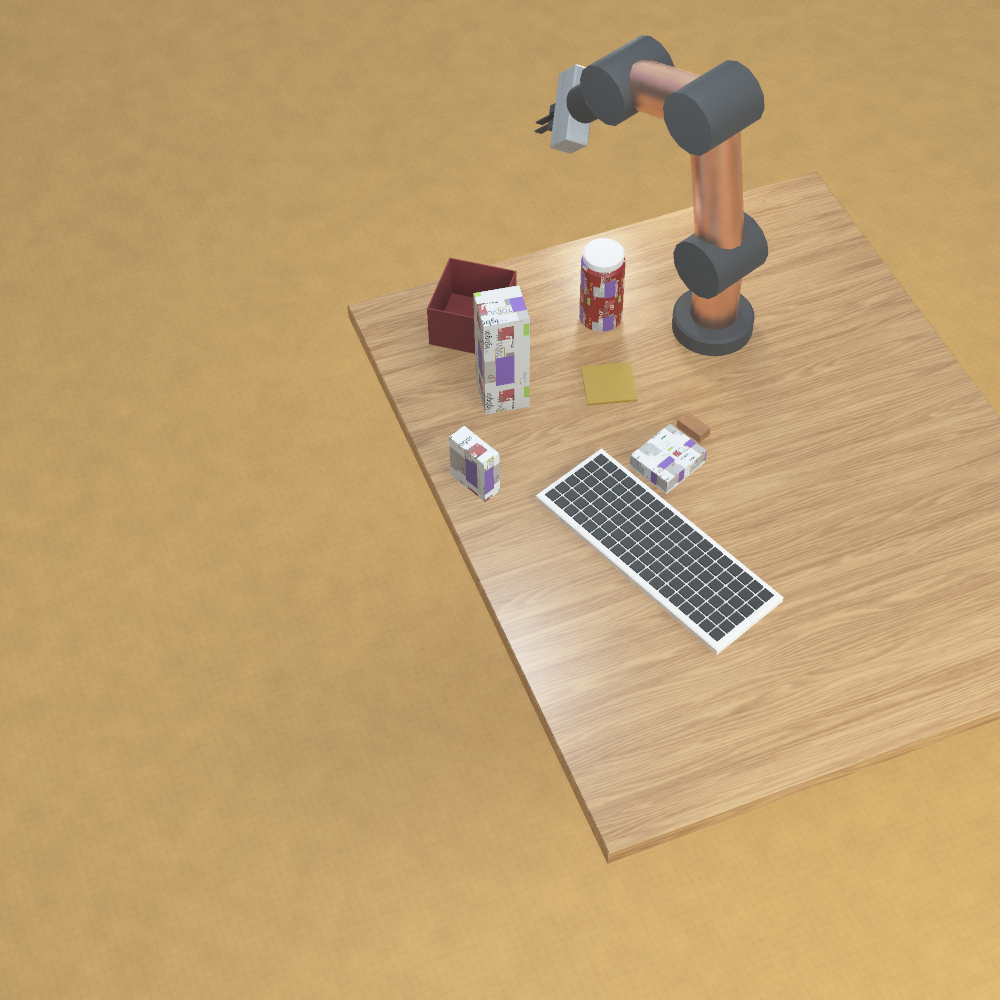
From the lens, the tile at (609, 383) is about 2.72 m away.
The scene depth at the spot at pixel (718, 109) is 2.45 m.
The block at (693, 427) lies at a distance from the spot at pixel (685, 628) of about 0.35 m.
Judging by eye, the block at (693, 427) is 2.65 m from the camera.
Relative to the camera, the spot at pixel (734, 221) sits at a depth of 2.60 m.
Of the spot at pixel (685, 628) and the bin at (459, 302), the one sitting further away is the bin at (459, 302).
The spot at pixel (110, 912) sits deeper in the scene than the spot at pixel (735, 73), by 0.39 m.
